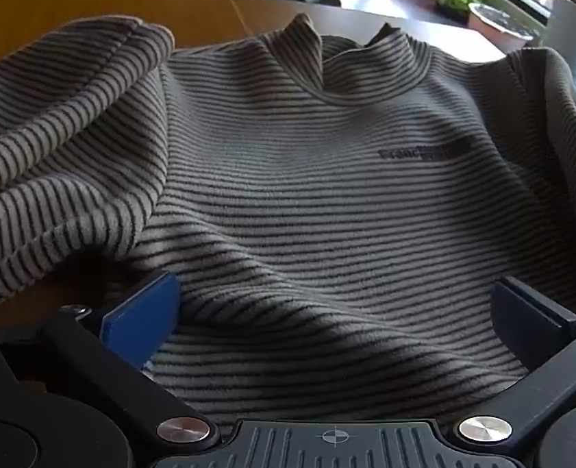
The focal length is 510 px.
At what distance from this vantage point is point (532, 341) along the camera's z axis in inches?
4.49

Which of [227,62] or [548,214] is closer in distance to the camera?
[548,214]

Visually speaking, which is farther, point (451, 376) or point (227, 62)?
point (227, 62)

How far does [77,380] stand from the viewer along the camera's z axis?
0.08 metres

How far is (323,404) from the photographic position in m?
0.15

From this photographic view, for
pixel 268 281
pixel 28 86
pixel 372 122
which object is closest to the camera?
pixel 268 281

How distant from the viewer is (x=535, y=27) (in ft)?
6.93

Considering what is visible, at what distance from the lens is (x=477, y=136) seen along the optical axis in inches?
9.94

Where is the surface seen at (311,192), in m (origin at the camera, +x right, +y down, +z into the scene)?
(0.009, -0.017, 0.205)

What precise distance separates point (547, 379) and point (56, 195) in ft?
0.47

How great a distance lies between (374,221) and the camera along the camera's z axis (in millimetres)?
203

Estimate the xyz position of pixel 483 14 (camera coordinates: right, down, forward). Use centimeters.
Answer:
(90.5, -100.5, 210.2)

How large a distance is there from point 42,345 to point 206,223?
0.291ft

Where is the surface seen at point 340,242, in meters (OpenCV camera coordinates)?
(0.020, 0.003, 0.192)

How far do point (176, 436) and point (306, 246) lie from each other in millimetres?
124

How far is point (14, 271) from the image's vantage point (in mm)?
144

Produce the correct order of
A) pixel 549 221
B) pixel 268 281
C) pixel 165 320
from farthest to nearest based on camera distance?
1. pixel 549 221
2. pixel 268 281
3. pixel 165 320

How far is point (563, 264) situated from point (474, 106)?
0.12m

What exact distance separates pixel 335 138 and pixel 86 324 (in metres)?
0.16

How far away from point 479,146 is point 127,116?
171 mm

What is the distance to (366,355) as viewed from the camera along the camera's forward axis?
0.15 meters

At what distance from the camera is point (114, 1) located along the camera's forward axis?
315mm

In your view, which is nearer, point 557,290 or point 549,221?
point 557,290
